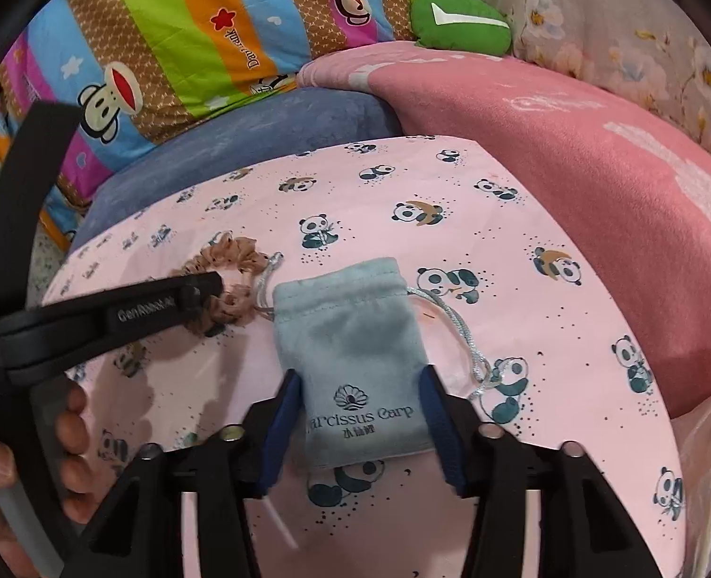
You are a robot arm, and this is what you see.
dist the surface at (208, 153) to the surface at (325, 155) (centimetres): 28
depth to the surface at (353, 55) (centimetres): 62
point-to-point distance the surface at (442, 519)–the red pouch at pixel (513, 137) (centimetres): no red pouch in view
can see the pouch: yes
